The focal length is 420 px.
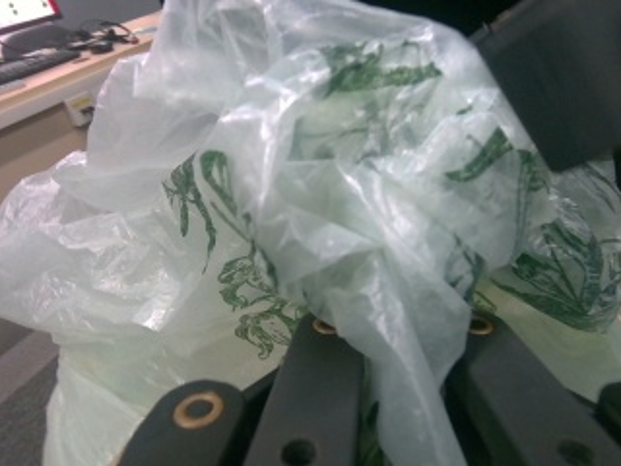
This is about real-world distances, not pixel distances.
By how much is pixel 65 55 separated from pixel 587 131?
5.563 feet

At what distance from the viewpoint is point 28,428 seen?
1204mm

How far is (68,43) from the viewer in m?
1.537

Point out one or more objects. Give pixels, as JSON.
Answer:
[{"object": "dark green leafy drawing", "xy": [241, 282]}]

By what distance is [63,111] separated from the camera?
1296 mm

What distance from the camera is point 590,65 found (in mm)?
65

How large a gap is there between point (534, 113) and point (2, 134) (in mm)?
1463

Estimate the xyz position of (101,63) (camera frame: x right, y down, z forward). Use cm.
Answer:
(-65.1, -53.1, 134.5)

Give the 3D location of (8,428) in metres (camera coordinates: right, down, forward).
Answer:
(-0.848, 0.549, 1.223)

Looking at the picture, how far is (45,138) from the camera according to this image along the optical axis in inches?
50.67

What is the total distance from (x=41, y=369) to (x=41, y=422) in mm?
210

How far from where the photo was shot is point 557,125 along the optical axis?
0.221ft

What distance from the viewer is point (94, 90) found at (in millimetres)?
1329

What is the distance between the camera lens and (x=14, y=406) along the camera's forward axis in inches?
50.23

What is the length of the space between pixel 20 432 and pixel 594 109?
5.018ft
